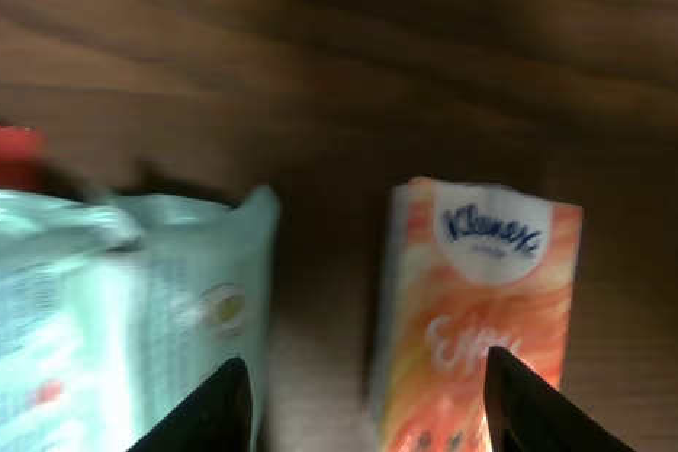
How far in front of the end effector tip, along its axis, is the mint-green packet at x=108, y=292 (cm)?
Answer:
2.1 centimetres more.
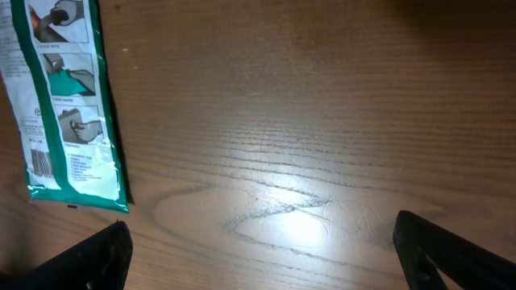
How far in front of the end effector tip, along its axis, is the barcode (cm)?
Answer:
17.8 centimetres more.
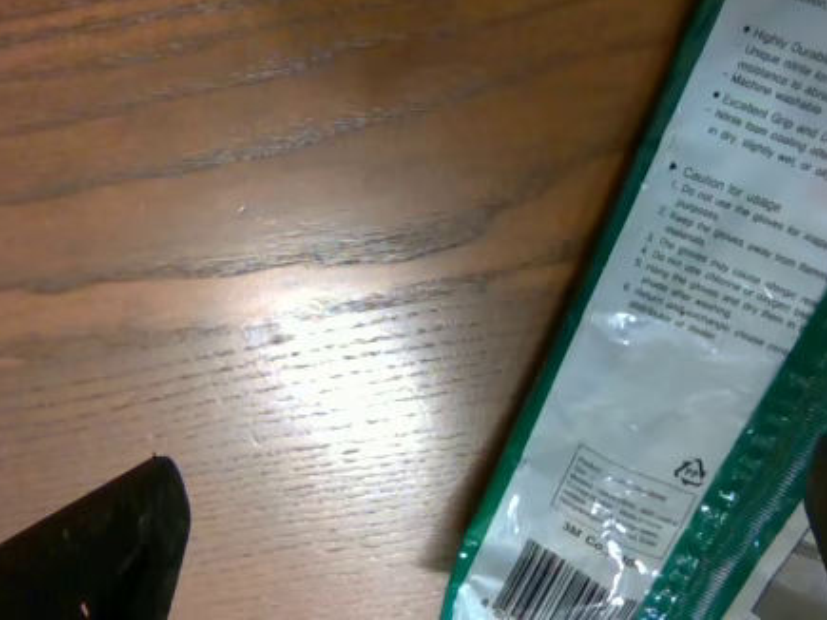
How far in front of the end effector tip, along its axis, is the barcode (cm)?
Answer:
5.7 centimetres more.
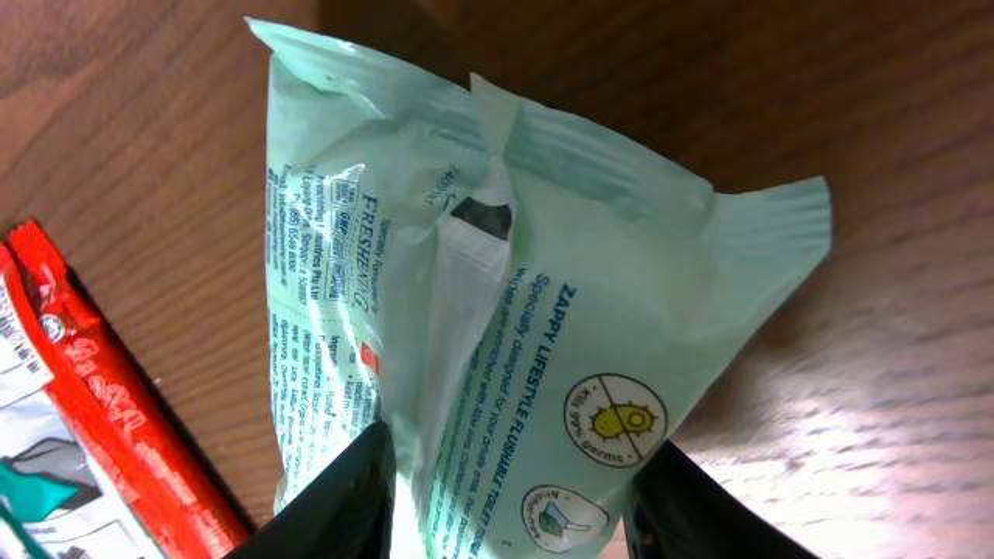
How far in front of the end effector tip, along its axis, is the slim red packet (cm)?
Answer:
4.0 centimetres more.
